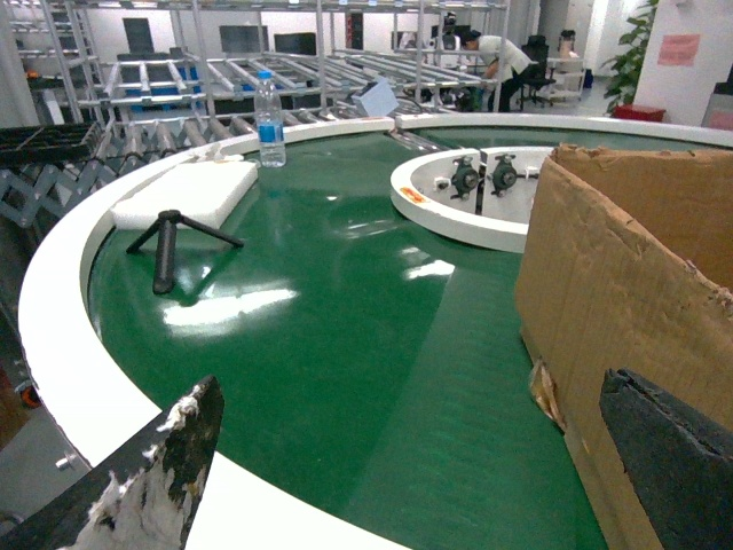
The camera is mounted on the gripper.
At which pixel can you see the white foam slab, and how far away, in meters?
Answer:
(189,189), 0.875 m
